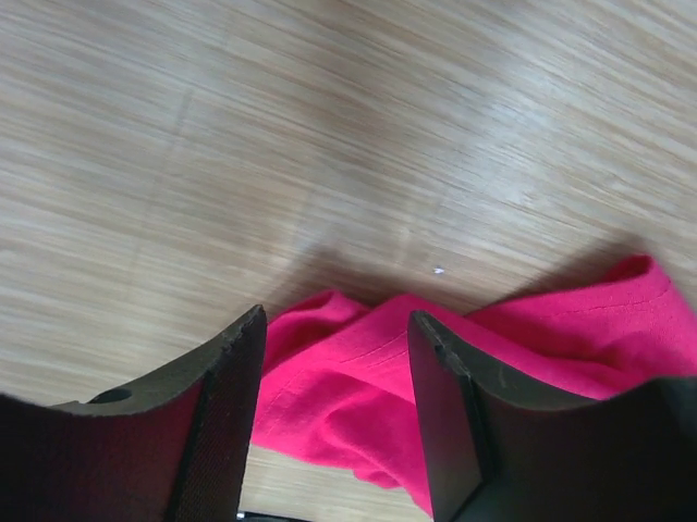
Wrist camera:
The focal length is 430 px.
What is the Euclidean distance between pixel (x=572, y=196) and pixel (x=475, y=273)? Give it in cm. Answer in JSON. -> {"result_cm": 4.5}
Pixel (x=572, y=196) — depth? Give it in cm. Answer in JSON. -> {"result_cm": 14.4}
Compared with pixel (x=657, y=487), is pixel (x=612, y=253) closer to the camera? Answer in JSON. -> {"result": false}
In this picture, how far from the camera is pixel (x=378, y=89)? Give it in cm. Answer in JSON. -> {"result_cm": 12.2}
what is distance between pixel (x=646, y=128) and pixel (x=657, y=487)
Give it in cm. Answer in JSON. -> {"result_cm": 12.4}
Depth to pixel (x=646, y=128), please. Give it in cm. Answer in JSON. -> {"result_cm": 12.7}
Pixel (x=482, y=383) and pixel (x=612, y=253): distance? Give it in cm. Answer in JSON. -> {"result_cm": 11.2}
